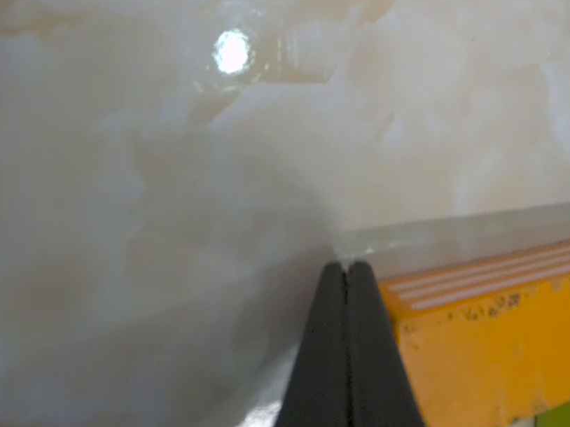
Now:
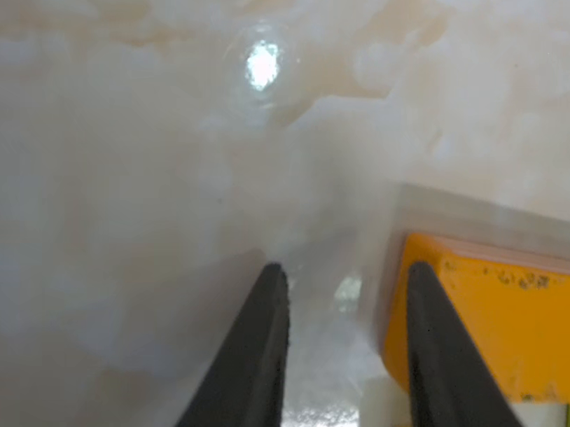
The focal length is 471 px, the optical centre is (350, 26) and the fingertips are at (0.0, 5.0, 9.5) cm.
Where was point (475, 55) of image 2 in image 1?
[428, 30]
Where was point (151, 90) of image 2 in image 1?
[33, 88]
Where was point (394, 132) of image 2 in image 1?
[338, 119]
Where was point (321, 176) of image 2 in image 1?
[254, 176]
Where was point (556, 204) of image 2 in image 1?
[520, 186]
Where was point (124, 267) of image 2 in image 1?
[19, 304]
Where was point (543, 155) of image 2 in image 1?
[504, 132]
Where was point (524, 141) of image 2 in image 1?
[484, 119]
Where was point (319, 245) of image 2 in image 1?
[256, 254]
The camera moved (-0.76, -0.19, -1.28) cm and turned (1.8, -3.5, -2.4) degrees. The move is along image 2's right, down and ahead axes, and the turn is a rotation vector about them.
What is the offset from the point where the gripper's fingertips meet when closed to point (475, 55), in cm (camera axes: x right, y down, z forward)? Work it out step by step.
In image 1: (428, 30)
Lens distortion: small
Without the rotation = (428, 30) rotated by (-1.8, 3.5, 2.4) degrees = (457, 49)
Shift in x = 457 − 475 = -18 px
Pixels from centre = 457 − 350 = 107 px
Depth = (focal length × move right − pixels from centre × move ahead) ÷ shift = (471 × (-0.76) − 107 × (-1.28)) ÷ (-18) = (-357.96 − (-136.96)) ÷ (-18) = -221 ÷ (-18) = 12.3 cm
Right of the camera = (x − centre x) × depth ÷ focal length = (475 − 350) × 12.3 ÷ 471 = 3.3 cm
Down from the camera = (y − centre y) × depth ÷ focal length = (55 − 26) × 12.3 ÷ 471 = 0.8 cm
Offset = (right, down, depth) − fingertips = (3.3, 0.8, 12.3) − (0.0, 5.0, 9.5) = (3.3, -4.2, 2.8) cm
Would the fingertips close on that exact spot? no
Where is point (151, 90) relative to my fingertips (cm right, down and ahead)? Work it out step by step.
In image 1: (33, 88)
Lens distortion: small
Without the rotation = (33, 88) rotated by (-1.8, 3.5, 2.4) degrees = (70, 88)
Shift in x = 70 − 151 = -81 px
Pixels from centre = 70 − 350 = -280 px
Depth = (focal length × move right − pixels from centre × move ahead) ÷ shift = (471 × (-0.76) − (-280) × (-1.28)) ÷ (-81) = (-357.96 − 358.4) ÷ (-81) = -716.36 ÷ (-81) = 8.8 cm
Right of the camera = (x − centre x) × depth ÷ focal length = (151 − 350) × 8.8 ÷ 471 = -3.7 cm
Down from the camera = (y − centre y) × depth ÷ focal length = (90 − 26) × 8.8 ÷ 471 = 1.2 cm
Offset = (right, down, depth) − fingertips = (-3.7, 1.2, 8.8) − (0.0, 5.0, 9.5) = (-3.7, -3.8, -0.7) cm
Would the fingertips close on that exact spot? no
